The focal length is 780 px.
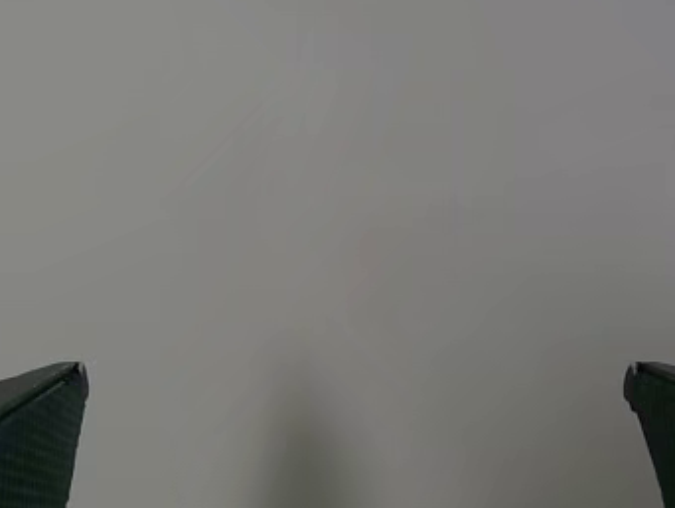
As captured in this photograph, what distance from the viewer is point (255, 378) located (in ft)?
0.575

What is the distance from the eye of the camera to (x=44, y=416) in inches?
3.24

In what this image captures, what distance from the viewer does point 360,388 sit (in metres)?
0.177

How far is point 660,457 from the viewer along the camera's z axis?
0.315 feet

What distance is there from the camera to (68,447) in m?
0.091
